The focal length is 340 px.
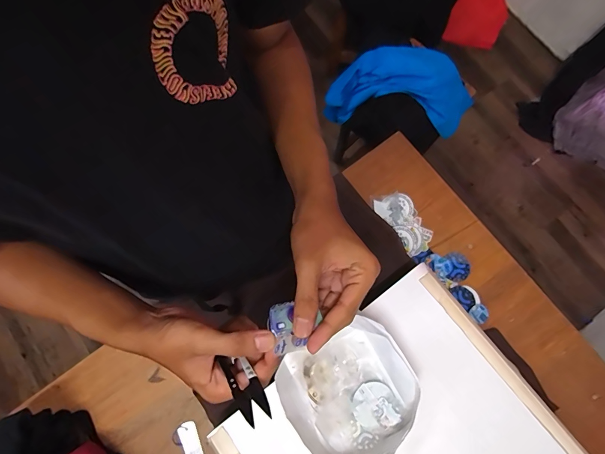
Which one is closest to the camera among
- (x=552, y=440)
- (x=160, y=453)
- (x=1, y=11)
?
(x=1, y=11)

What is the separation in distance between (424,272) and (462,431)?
220 millimetres

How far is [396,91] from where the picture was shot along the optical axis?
894 mm

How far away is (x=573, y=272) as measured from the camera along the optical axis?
58.53 inches

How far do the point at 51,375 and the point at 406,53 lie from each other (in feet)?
5.694

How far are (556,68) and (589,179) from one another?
1.942ft

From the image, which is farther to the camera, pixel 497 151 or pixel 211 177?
pixel 497 151

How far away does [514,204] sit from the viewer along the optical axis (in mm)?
1559

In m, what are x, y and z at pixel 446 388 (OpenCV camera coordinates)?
(0.202, 0.227, 0.481)

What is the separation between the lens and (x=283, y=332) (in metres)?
0.306

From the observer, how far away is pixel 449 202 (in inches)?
27.61

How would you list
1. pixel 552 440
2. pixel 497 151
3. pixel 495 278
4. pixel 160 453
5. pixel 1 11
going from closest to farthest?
1. pixel 1 11
2. pixel 552 440
3. pixel 160 453
4. pixel 495 278
5. pixel 497 151

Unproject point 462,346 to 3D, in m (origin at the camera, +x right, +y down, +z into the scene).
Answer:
(0.230, 0.172, 0.494)

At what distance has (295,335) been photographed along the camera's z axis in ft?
0.989

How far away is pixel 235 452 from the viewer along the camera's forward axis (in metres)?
0.464

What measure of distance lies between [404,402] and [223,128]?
0.434 meters

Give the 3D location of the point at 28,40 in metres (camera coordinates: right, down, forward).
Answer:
(-0.291, -0.198, 0.364)

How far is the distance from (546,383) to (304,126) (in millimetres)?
667

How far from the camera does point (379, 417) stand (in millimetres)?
459

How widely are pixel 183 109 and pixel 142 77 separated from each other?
0.057 meters

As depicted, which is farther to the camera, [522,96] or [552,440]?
[522,96]

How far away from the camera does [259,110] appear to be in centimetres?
42.2
